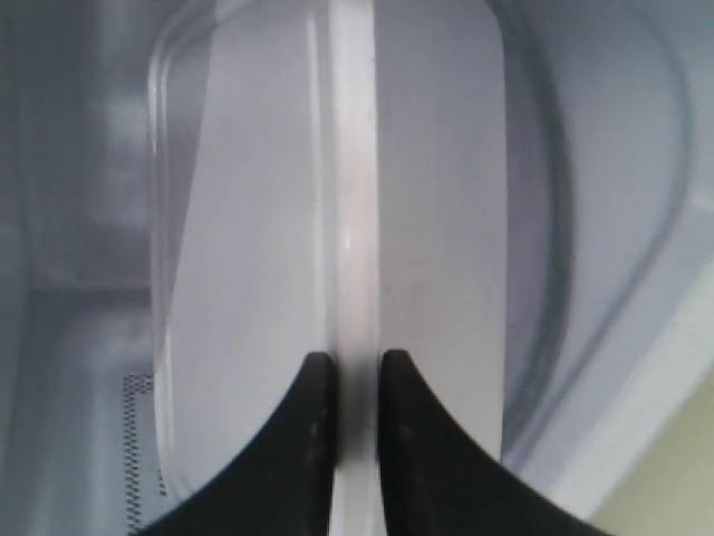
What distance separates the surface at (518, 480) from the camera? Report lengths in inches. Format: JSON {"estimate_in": 2.8}
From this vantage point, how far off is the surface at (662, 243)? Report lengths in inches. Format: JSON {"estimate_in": 5.5}
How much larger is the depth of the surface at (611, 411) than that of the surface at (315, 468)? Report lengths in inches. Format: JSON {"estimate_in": 3.5}
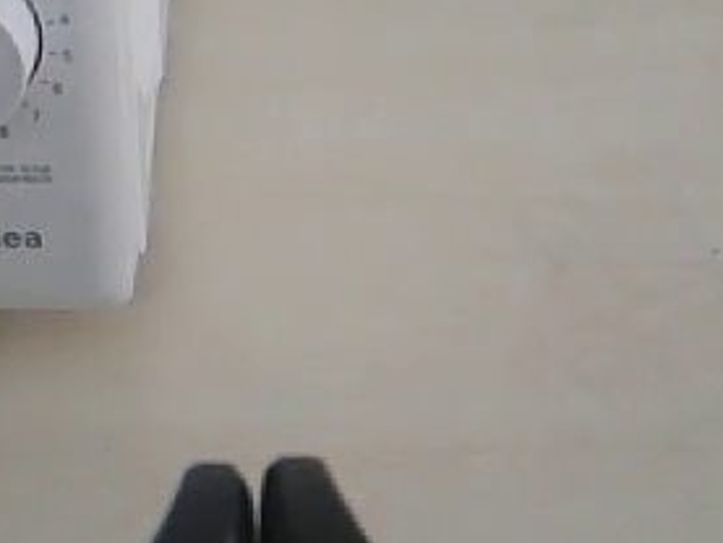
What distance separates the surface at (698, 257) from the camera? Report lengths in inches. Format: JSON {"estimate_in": 17.9}
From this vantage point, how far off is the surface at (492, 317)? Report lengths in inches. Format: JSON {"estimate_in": 16.6}
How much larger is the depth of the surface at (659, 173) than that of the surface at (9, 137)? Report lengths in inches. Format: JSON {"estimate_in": 6.2}
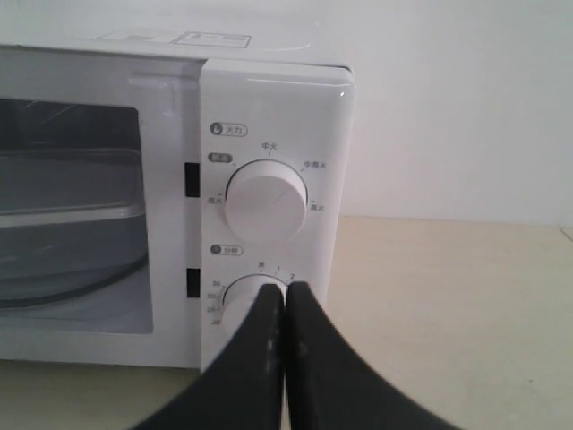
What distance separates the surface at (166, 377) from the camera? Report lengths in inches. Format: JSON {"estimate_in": 14.5}
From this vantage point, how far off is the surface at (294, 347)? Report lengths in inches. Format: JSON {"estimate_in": 3.6}
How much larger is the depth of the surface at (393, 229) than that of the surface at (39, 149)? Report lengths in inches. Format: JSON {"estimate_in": 5.7}
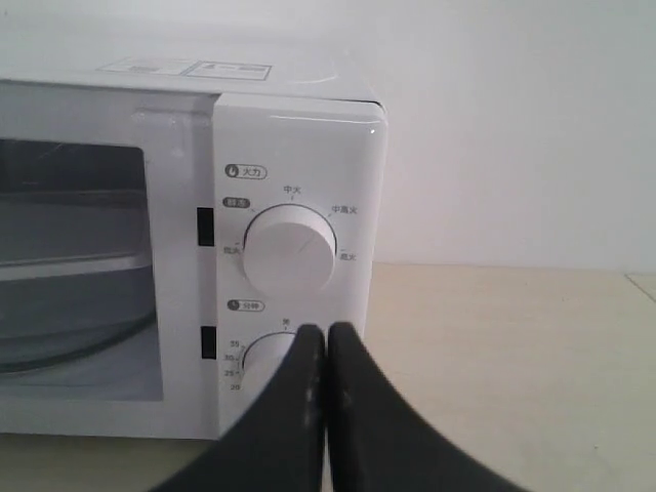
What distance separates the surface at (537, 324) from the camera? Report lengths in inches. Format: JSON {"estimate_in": 21.3}
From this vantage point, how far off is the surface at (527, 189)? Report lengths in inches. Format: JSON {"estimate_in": 23.7}
